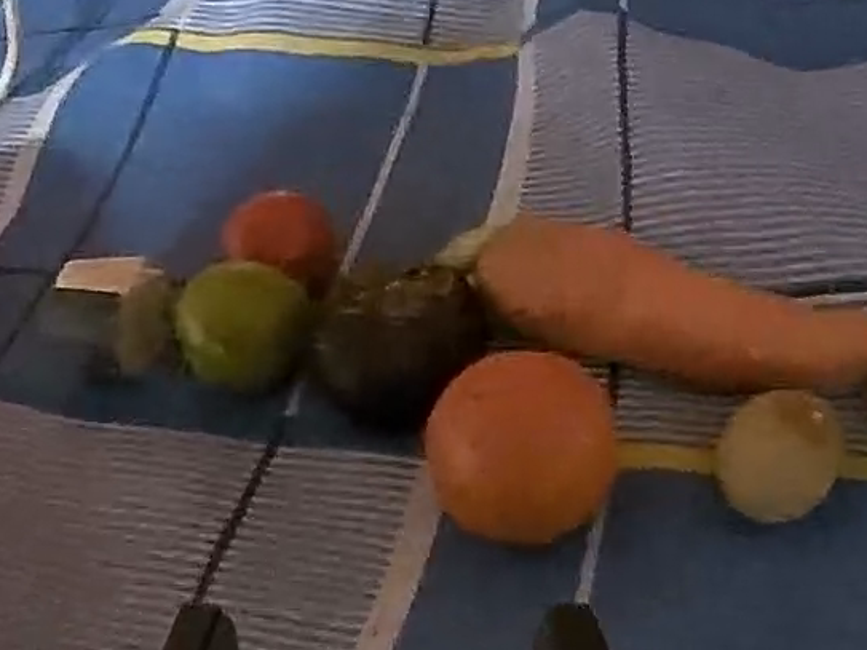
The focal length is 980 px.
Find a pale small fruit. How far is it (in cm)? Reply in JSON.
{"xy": [789, 454], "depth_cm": 17.8}
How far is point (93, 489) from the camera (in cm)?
23.4
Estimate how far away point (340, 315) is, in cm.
22.7
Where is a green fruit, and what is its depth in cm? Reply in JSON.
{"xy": [241, 321], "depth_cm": 23.1}
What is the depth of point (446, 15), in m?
0.330
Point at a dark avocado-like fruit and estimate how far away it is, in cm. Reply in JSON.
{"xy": [398, 334], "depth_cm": 22.1}
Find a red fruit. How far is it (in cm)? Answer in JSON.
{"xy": [281, 233], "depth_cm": 25.2}
